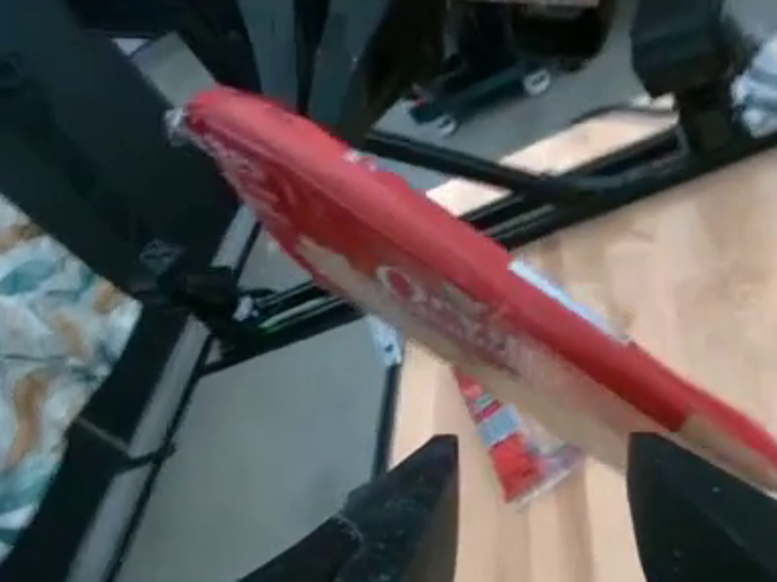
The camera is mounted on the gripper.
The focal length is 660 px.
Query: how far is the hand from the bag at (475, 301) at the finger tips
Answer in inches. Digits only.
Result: 1.4
